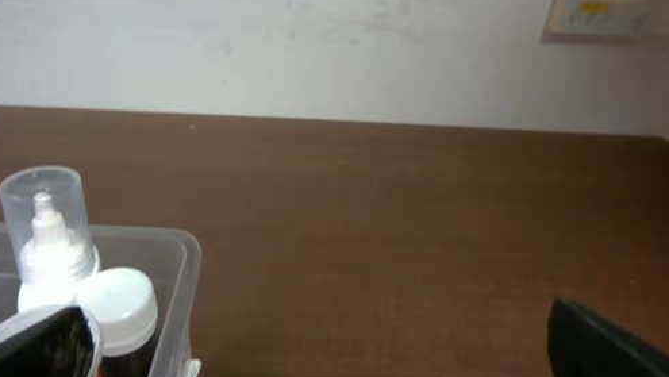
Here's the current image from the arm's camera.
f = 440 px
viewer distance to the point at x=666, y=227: 45.7 cm
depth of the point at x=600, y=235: 43.5 cm
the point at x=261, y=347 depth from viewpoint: 28.9 cm
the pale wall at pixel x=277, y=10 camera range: 53.2 cm
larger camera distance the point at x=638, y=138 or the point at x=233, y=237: the point at x=638, y=138
